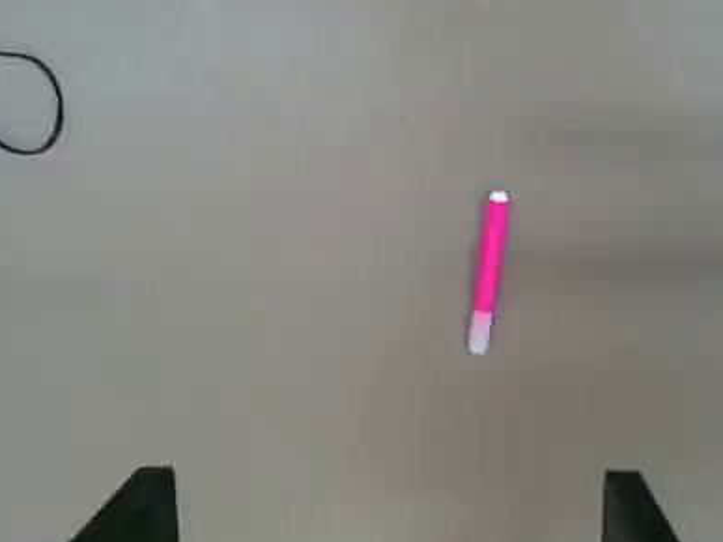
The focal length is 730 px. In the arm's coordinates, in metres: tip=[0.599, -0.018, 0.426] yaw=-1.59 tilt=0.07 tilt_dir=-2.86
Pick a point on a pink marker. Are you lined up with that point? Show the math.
Pink marker: at (497, 202)
Going straight down, the gripper lands at: (421, 207)
Offset right in the image ~ 0.060 m
Offset up in the image ~ 0.004 m
Image right, in the arm's axes = (cos(yaw), sin(yaw)) = (cos(-1.59), sin(-1.59)) = (-0.019, -1.000)
Image up, in the arm's axes = (-sin(yaw), cos(yaw)) = (1.000, -0.019)
Move = offset right * image right + offset up * image up = 0.060 * (-0.019, -1.000) + 0.004 * (1.000, -0.019) = (0.003, -0.060) m
Goal = tip + move = (0.599, -0.018) + (0.003, -0.060) = (0.602, -0.078) m
Distance to move = sqrt(0.003**2 + (-0.060)**2) = 0.060 m
Lined up (within 0.02 m)? 0.060 >= 0.02, so no
